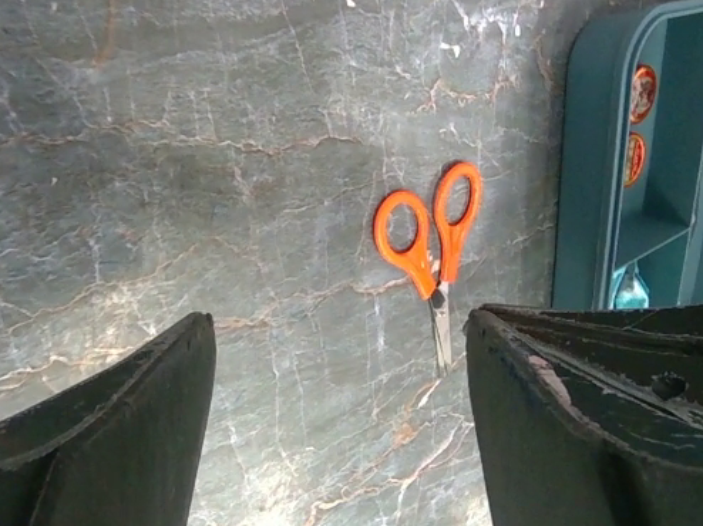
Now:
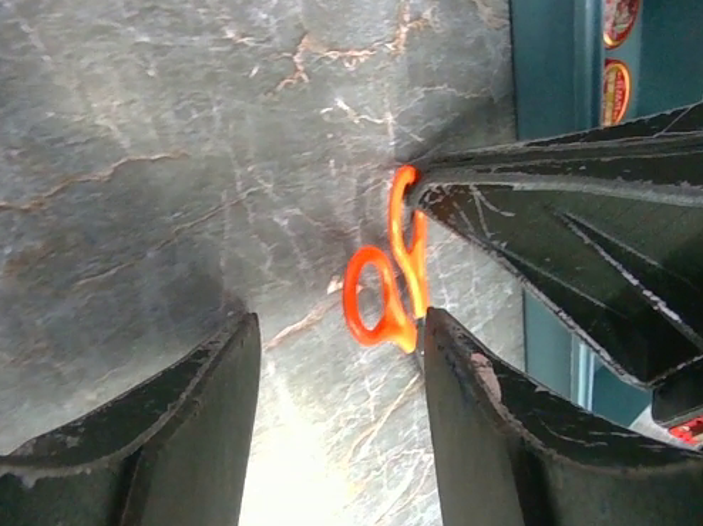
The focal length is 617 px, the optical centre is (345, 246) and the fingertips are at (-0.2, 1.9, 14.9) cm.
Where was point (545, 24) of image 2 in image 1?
[589, 100]
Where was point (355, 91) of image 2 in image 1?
[461, 121]
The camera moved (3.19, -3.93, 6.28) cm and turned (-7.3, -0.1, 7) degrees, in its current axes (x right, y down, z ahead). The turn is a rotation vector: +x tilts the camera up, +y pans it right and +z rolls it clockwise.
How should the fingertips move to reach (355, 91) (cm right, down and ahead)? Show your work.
In image 1: (461, 121)
Lens distortion: small
With the camera's turn undone = (461, 121) rotated by (7.3, 0.1, -7) degrees = (445, 23)
Shift in x = 445 - 355 = 90 px
Pixels from centre = 445 - 345 = 100 px
Depth = (focal length * move right - pixels from centre * move ahead) / shift = (617 * 3.19 - 100 * 6.28) / 90 = (1968.23 - 628) / 90 = 1340.23 / 90 = 14.9 cm
Right of the camera = (x - centre x) * depth / focal length = (355 - 345) * 14.9 / 617 = 0.2 cm
Down from the camera = (y - centre y) * depth / focal length = (91 - 246) * 14.9 / 617 = -3.7 cm
Offset = (right, down, depth) - fingertips = (0.2, -3.7, 14.9) - (-0.2, 1.9, 14.9) = (0.4, -5.6, 0.0) cm
Would closing now pinch that exact spot? no
